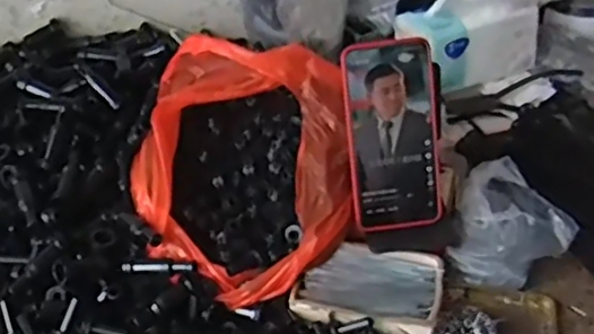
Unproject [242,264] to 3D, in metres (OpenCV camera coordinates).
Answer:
(-0.051, 0.089, 0.597)

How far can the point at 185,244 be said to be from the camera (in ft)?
1.983

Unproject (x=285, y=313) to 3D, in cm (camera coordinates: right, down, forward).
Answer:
(-1.2, 12.9, 58.1)

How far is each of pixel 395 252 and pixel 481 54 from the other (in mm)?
306

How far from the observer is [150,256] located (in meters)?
0.602

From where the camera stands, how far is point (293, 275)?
579 mm

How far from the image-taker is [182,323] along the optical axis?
567mm

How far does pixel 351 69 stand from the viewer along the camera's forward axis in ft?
1.968

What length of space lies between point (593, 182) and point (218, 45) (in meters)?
0.402

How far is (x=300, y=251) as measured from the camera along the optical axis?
578 millimetres

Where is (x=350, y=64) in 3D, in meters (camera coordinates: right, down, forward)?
(0.044, -0.086, 0.598)

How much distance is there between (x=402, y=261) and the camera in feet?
2.058

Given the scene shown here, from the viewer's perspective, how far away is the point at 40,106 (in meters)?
0.702

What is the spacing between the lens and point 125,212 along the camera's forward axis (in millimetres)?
641
